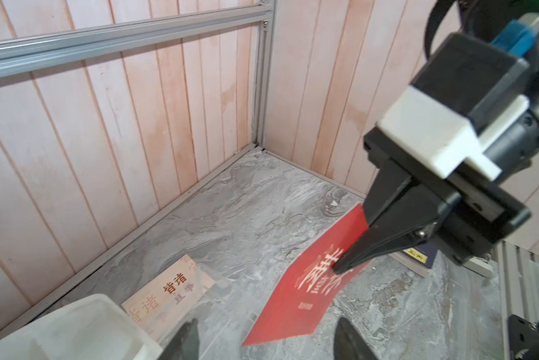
the red postcard sideways distance from gripper (cm) = right: 3.1
the red postcard axial distance ahead of gripper (cm) = 7.8
